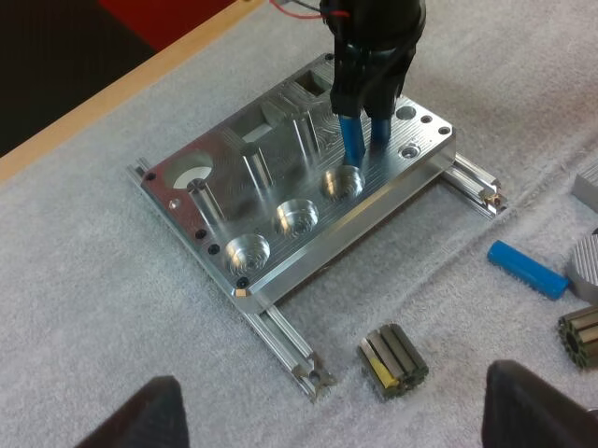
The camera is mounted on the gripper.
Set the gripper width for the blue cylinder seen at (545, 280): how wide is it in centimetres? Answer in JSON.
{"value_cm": 1.8}
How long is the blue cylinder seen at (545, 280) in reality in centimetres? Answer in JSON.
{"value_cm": 6.2}
